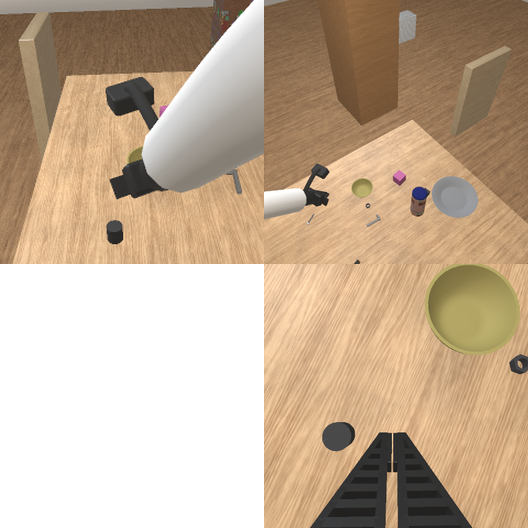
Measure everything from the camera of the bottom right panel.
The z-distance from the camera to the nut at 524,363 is 20.5 cm.
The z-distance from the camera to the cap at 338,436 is 16.7 cm.
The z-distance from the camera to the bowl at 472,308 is 20.7 cm.
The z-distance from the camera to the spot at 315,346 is 19.8 cm.
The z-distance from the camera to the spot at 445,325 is 20.4 cm.
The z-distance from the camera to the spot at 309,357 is 19.7 cm.
